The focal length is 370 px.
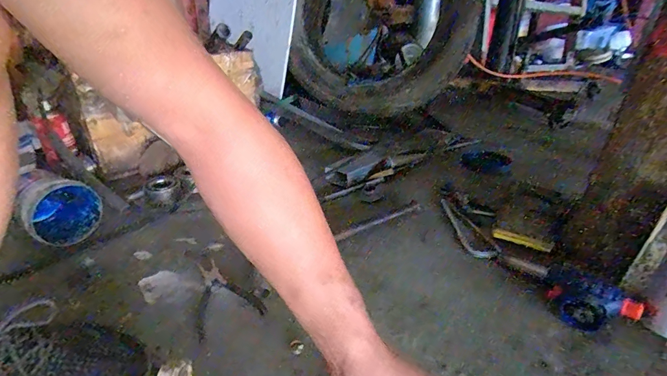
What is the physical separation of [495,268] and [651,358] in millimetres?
206

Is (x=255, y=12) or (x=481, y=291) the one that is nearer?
(x=481, y=291)

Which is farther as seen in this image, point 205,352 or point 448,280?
point 448,280

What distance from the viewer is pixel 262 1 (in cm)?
119.1

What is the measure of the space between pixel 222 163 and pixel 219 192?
0.027 meters

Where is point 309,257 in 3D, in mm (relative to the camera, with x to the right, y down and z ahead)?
(-20, 57, 302)

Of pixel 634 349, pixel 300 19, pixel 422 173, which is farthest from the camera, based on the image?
pixel 300 19

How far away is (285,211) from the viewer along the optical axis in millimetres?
305

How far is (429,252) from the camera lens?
2.109 feet

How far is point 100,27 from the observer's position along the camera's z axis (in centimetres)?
21.5

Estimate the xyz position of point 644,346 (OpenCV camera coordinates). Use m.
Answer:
(0.393, 0.200, 0.467)

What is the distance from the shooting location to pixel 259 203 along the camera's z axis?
31.0 centimetres

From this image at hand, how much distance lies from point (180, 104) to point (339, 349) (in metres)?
0.230

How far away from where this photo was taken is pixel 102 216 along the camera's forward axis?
2.315ft

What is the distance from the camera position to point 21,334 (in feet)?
1.288

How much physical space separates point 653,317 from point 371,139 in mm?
694

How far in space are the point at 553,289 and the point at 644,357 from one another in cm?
11.8

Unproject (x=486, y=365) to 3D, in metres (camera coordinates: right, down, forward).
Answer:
(0.190, 0.221, 0.458)

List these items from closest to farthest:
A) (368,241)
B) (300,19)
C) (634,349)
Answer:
(634,349) < (368,241) < (300,19)

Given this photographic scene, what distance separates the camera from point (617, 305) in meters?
0.488

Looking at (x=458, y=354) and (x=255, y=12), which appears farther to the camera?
(x=255, y=12)

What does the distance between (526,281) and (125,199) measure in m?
0.768

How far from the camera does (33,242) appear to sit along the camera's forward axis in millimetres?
623
